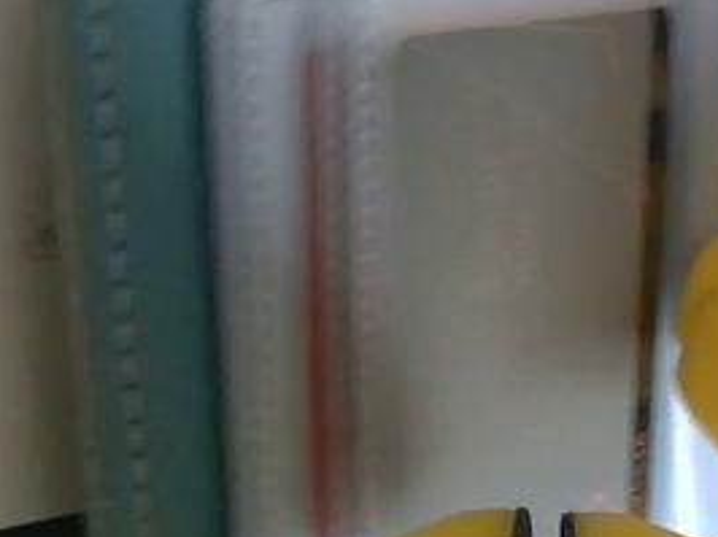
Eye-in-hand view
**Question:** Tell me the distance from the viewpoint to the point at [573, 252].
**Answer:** Roughly 4.7 inches

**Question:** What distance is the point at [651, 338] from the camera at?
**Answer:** Roughly 5.3 inches

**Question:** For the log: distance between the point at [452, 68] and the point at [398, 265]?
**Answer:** Roughly 0.8 inches

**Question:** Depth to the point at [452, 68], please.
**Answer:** Roughly 4.0 inches

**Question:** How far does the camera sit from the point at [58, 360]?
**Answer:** Roughly 3.8 inches

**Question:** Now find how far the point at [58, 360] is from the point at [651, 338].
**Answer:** Roughly 2.9 inches

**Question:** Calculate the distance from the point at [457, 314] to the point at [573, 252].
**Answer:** Roughly 0.7 inches

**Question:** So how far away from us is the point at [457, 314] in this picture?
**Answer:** Roughly 4.3 inches

